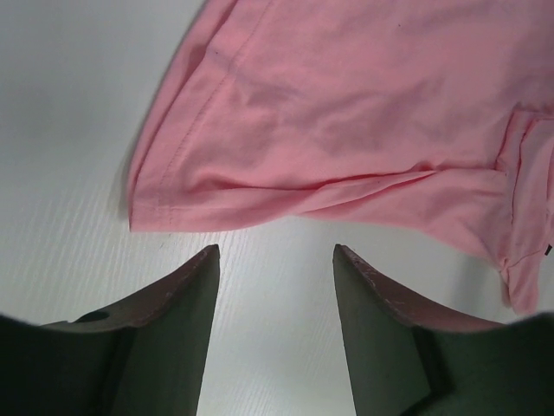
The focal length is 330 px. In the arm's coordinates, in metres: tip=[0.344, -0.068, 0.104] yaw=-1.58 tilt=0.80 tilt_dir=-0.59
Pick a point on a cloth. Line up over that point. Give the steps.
Cloth: pixel (395, 113)
Spot straight below the gripper: (209, 208)
Offset right in the picture: about 0.167 m
Offset up in the picture: about 0.065 m
Picture right, in the arm's axes = (cos(yaw), sin(yaw)) = (cos(-1.58), sin(-1.58)) = (-0.009, -1.000)
Picture up, in the arm's axes = (-sin(yaw), cos(yaw)) = (1.000, -0.009)
Move = offset right * picture right + offset up * picture up = 0.167 * (-0.009, -1.000) + 0.065 * (1.000, -0.009) = (0.063, -0.168) m
New position = tip + move = (0.344, -0.068) + (0.063, -0.168) = (0.407, -0.236) m
Distance to move = sqrt(0.063^2 + (-0.168)^2) = 0.179 m
Lined up already (within 0.02 m)? 0.179 >= 0.02, so no
